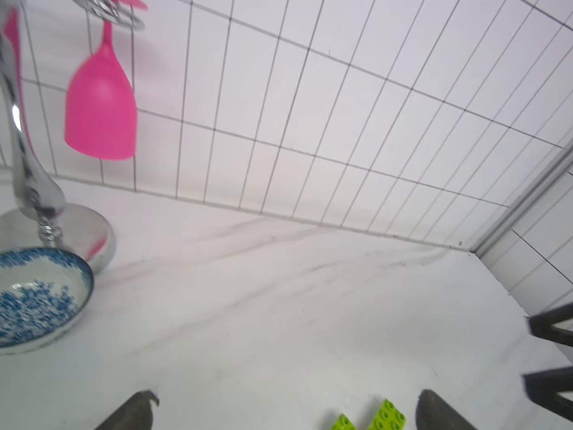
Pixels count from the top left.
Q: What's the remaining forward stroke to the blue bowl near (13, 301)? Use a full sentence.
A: Ignoring sideways offset, the blue bowl near (13, 301) is ahead of the fingertips along the gripper's pointing direction by 18.3 cm.
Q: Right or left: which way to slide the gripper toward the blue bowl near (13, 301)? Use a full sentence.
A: To reach the blue bowl near (13, 301), the hand has to go left.
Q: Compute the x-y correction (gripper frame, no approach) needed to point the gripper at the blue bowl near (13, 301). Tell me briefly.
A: You'd move 28.5 cm left and 10.2 cm down.
